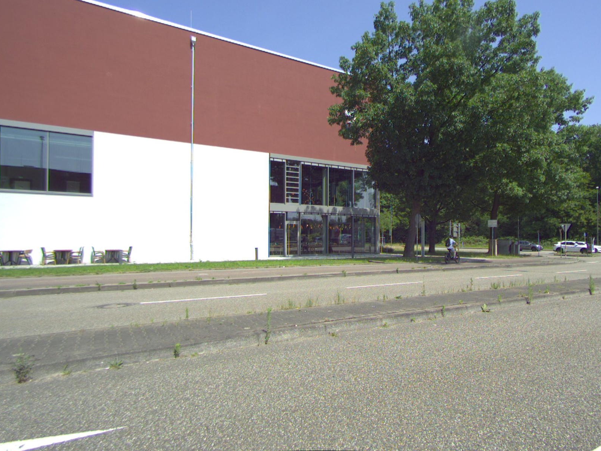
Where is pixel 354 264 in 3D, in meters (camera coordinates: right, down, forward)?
(2.67, 1.84, 18.17)

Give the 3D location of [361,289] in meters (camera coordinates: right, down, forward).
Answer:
(1.67, 1.66, 9.90)

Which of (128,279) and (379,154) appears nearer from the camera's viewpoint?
(128,279)

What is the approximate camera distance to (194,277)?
513 inches

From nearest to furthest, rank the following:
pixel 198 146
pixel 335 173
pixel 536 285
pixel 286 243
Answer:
pixel 536 285 < pixel 198 146 < pixel 286 243 < pixel 335 173

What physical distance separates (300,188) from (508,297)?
2727cm

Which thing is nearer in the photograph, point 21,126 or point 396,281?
point 396,281

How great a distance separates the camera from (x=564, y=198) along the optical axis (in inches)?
1448

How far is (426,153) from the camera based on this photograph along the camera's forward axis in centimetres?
2226

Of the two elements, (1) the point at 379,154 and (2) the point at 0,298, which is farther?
(1) the point at 379,154

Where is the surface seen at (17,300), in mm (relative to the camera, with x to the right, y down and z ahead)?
(-6528, 1676, 8959)

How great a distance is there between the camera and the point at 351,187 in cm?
3009

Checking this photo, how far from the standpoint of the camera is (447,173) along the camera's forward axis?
78.1 ft

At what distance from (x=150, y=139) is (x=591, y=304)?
75.4ft

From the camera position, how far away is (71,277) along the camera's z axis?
40.8 ft

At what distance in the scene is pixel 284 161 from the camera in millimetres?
27484

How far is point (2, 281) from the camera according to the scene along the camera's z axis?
11.7 meters

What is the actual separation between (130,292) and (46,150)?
587 inches

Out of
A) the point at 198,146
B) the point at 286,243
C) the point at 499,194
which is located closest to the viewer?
the point at 198,146

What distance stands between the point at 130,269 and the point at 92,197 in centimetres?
918

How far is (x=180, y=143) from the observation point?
24.0 m

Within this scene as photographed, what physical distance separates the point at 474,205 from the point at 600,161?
5415 cm

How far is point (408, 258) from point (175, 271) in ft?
44.2
